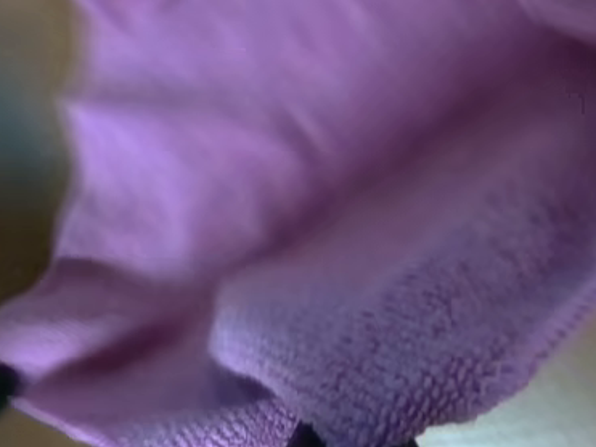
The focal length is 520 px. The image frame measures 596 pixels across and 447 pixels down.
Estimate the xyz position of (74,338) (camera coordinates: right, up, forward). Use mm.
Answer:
(-104, -54, 253)

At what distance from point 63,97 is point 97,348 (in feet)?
0.468

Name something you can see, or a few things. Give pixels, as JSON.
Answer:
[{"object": "cloth", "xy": [381, 219]}]

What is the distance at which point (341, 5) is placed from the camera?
20.6cm

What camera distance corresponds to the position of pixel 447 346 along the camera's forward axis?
8.2 cm

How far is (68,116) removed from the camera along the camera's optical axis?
300 mm

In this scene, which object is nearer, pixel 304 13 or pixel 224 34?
pixel 304 13

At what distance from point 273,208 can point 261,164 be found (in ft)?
0.066

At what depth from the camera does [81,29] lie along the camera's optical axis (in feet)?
0.960

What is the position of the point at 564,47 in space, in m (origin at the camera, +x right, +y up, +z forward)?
(0.090, 0.060, 0.169)

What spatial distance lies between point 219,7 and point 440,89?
10.9 centimetres

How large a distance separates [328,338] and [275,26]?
0.559 ft

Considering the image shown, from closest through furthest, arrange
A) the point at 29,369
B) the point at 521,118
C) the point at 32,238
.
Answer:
the point at 521,118, the point at 29,369, the point at 32,238

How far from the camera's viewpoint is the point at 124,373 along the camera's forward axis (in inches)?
9.59

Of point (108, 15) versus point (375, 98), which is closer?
point (375, 98)

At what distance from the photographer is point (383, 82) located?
0.202 meters

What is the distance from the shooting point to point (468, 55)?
186mm

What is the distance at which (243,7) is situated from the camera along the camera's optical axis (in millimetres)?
231
